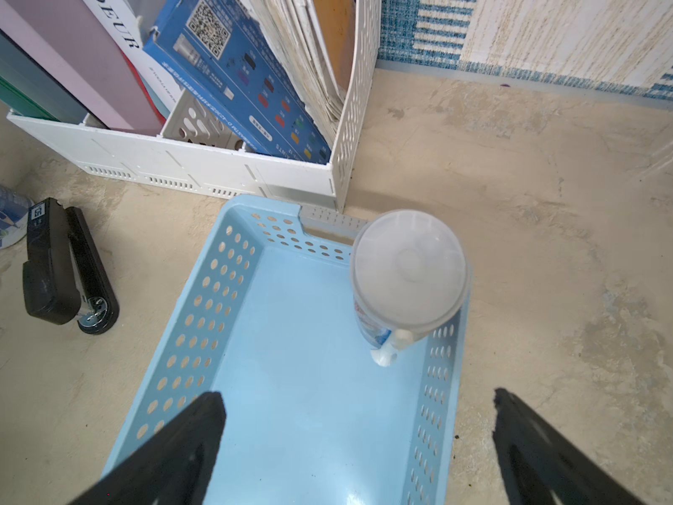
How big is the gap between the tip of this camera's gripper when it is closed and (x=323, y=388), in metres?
0.19

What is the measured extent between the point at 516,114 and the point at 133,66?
43.7 centimetres

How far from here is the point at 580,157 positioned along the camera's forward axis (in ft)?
1.06

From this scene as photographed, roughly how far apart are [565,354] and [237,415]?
1.047 feet

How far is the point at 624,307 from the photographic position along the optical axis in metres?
0.27

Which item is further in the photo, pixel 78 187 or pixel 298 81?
pixel 78 187

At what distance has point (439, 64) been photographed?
41.5 cm

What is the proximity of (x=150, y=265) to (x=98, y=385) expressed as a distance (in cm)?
11.9

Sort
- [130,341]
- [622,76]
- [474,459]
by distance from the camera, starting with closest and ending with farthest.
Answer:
[474,459]
[130,341]
[622,76]

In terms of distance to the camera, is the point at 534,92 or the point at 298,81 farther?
the point at 534,92

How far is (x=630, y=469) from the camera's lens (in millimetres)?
227

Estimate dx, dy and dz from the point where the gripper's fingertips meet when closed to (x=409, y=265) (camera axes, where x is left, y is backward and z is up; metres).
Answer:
(-0.033, -0.059, 0.043)

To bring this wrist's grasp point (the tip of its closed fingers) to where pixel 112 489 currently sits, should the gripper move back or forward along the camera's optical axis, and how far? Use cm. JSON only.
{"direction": "back", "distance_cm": 3.2}

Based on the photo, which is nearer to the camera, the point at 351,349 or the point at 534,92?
the point at 351,349

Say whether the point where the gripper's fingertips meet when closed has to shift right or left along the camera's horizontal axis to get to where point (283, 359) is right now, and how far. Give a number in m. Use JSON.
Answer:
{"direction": "left", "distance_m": 0.059}

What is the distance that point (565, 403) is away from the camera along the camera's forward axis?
0.25 meters

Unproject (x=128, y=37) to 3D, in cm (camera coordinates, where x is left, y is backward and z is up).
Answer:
(17.6, -25.6, 17.2)

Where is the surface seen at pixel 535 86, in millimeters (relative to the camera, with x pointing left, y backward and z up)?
(-274, -366, 211)

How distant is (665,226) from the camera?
0.942ft

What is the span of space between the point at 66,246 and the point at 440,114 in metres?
0.45

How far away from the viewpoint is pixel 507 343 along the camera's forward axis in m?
0.27

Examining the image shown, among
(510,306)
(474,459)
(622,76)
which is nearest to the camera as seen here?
(474,459)

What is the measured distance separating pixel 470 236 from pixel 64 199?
49.6 cm

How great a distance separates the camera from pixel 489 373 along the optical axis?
262mm

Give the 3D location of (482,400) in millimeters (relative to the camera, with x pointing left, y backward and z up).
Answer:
(-138, -255, -129)

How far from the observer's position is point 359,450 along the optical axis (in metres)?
0.26

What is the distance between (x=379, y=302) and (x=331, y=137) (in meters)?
0.22
